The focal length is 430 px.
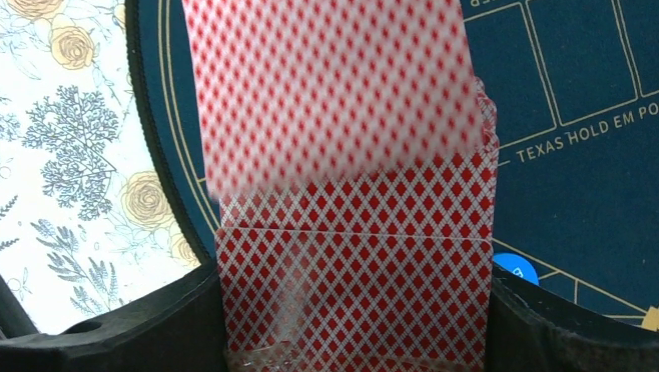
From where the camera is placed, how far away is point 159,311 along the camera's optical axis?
0.086 m

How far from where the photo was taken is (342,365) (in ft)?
0.330

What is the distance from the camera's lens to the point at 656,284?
30.3cm

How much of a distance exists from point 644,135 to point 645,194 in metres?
0.042

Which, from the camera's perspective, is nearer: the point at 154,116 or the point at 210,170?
the point at 210,170

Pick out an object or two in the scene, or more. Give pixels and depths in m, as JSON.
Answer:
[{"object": "red-backed deck", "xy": [356, 279], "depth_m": 0.097}, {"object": "drawn card", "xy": [325, 69], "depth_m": 0.093}]

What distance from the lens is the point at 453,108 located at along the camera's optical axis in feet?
0.290

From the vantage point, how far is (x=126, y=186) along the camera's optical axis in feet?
0.945

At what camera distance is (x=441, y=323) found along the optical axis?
95 mm

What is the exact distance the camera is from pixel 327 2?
91 millimetres

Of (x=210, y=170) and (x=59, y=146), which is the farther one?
(x=59, y=146)

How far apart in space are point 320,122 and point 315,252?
2.9 centimetres

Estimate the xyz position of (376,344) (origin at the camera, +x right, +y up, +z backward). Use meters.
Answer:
(0.011, -0.036, -0.098)

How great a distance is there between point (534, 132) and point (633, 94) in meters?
0.077

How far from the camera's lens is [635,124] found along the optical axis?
0.293 meters

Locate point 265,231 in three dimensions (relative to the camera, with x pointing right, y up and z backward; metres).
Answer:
(-0.014, -0.010, -0.099)
